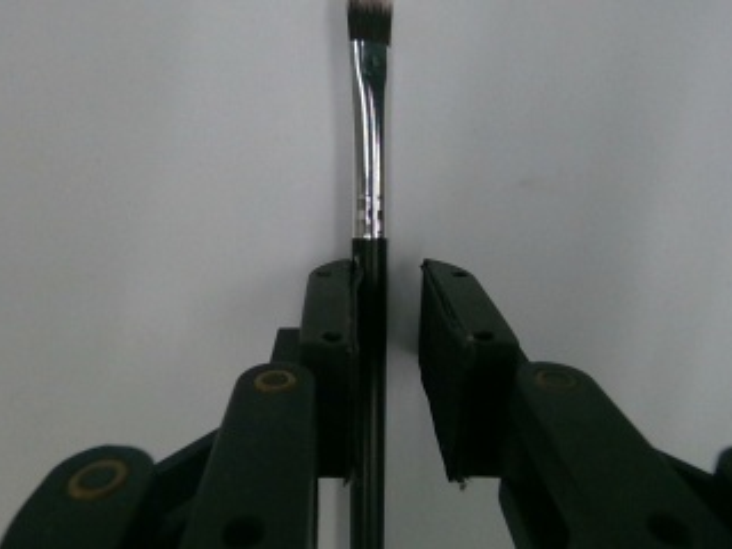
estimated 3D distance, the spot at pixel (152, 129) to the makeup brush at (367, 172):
4.7 cm
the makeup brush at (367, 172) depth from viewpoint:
10.3 cm
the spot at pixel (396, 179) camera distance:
10.6 cm
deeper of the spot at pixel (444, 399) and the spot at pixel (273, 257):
The spot at pixel (273, 257)
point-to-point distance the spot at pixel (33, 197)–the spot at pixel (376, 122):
7.5 cm
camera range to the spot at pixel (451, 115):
10.6 cm
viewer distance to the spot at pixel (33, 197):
10.3 cm
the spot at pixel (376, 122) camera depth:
10.3 cm
